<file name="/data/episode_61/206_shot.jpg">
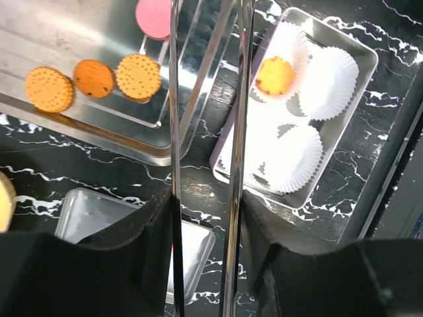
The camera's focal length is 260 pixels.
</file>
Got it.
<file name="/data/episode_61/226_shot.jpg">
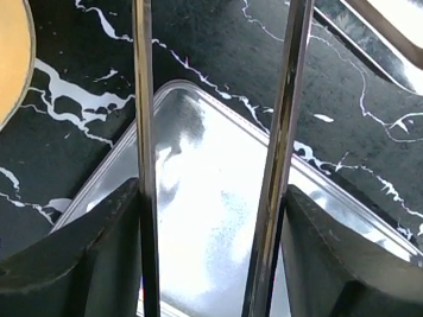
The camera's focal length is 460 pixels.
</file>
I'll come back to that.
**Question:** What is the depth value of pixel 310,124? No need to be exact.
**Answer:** 23 cm.

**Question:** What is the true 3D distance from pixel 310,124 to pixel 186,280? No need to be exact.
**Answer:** 11 cm.

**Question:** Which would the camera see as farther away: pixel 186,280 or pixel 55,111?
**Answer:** Pixel 186,280.

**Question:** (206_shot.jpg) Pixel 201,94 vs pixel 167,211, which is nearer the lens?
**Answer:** Pixel 167,211.

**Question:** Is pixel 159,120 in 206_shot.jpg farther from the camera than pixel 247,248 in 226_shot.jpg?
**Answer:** Yes.

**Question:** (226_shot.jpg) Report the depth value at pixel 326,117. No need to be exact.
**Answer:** 23 cm.

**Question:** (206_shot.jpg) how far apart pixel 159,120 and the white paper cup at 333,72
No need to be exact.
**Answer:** 21 cm.

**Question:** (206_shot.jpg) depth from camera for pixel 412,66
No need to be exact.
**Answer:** 32 cm.

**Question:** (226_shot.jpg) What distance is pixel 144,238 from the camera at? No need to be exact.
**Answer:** 14 cm.

